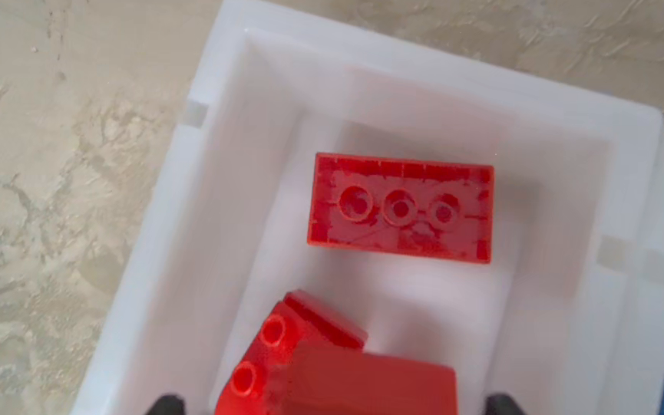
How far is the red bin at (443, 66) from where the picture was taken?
approximately 132 mm
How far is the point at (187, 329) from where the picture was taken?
approximately 171 mm
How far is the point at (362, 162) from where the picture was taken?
approximately 190 mm
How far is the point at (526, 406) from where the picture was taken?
approximately 139 mm
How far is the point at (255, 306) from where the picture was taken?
approximately 216 mm
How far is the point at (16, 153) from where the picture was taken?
approximately 242 mm
